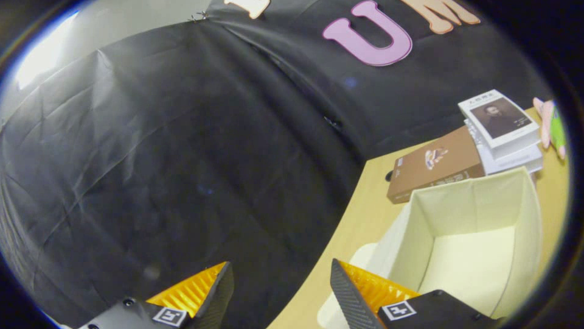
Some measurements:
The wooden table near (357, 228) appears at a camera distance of 55.3 cm.
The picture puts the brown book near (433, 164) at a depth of 41.9 cm.
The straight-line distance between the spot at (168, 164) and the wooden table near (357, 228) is 61.2 cm.
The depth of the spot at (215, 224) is 52.6 cm.
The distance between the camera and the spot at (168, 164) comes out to 51.9 cm.
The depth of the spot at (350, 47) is 66.8 cm.
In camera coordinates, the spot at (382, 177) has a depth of 65.0 cm.
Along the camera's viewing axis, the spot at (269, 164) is 67.7 cm out.
